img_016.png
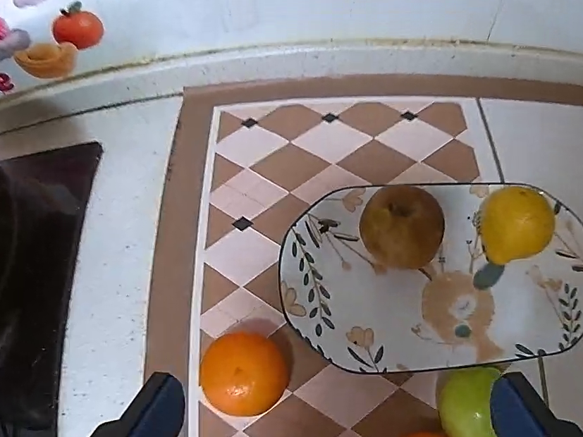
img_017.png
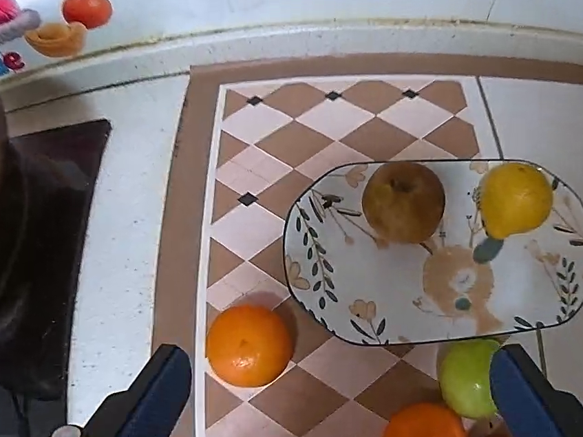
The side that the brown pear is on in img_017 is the right.
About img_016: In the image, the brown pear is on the right.
